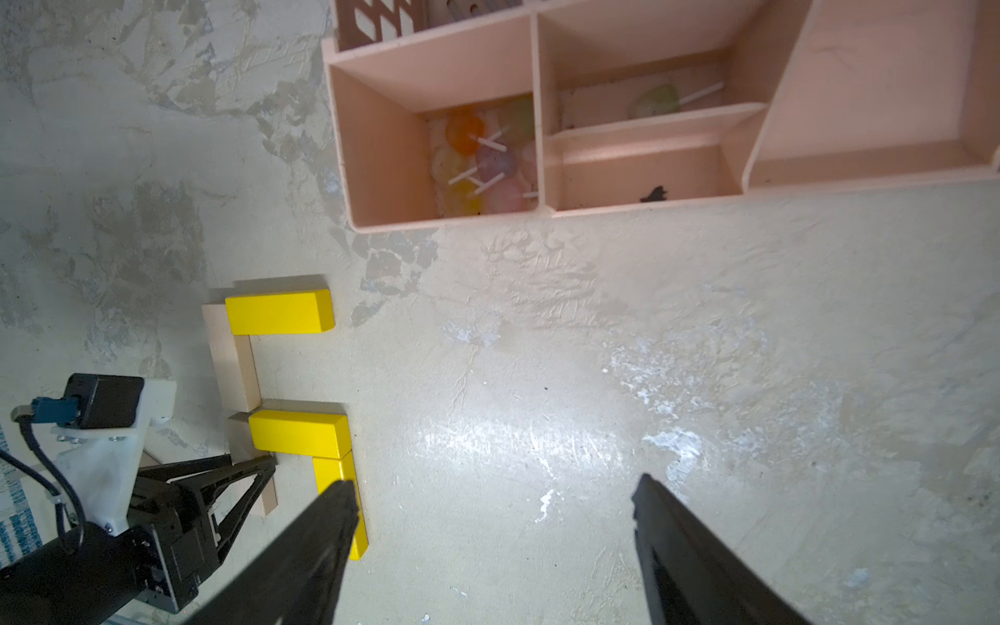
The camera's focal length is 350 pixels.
- Check whether the wooden bar at (232, 362) sits less than 6.5 in away from the jaw tips.
- no
- How far must I translate sideways so my jaws align with the yellow bar at (279, 313)? Answer in a sentence.
- Measured sideways from the fingers, the position of the yellow bar at (279, 313) is 6.7 in to the left.
